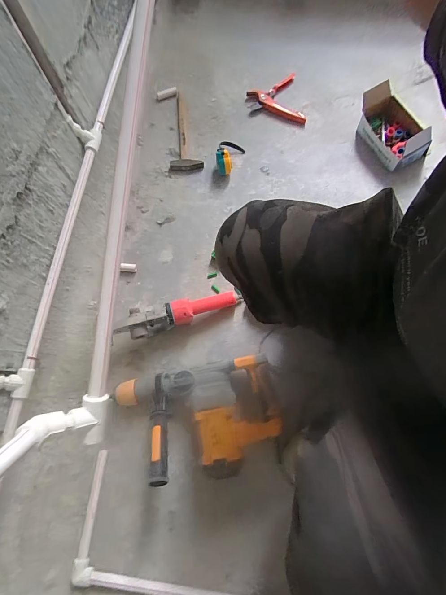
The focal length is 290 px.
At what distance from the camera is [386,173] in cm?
86.7

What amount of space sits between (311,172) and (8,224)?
0.780 m

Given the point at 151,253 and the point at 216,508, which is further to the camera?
the point at 151,253

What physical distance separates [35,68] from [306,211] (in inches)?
22.59

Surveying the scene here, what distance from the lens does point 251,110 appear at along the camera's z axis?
956 mm

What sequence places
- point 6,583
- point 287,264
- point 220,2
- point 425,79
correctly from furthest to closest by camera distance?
point 220,2
point 425,79
point 6,583
point 287,264

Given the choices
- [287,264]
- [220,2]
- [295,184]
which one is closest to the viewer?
[287,264]

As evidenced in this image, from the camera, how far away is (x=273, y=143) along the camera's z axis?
0.914m

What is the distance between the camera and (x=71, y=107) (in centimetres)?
65.0

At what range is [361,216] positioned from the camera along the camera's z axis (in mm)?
361

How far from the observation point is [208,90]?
981 mm

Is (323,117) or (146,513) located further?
(323,117)

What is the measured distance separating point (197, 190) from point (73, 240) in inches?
14.86

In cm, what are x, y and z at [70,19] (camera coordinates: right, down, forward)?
(-31.4, -57.4, 60.4)

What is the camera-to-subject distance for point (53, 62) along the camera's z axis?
1.890 ft

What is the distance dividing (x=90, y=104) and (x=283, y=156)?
21.29 inches

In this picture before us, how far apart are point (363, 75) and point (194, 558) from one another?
4.757ft

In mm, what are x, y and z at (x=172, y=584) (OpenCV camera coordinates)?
(-101, 574, 588)

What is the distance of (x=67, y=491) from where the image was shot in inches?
26.01

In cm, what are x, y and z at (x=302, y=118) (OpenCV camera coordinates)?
(25.5, -57.7, 94.4)

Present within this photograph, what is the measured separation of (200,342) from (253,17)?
3.889 feet

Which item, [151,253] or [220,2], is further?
[220,2]

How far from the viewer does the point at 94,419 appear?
0.345 m
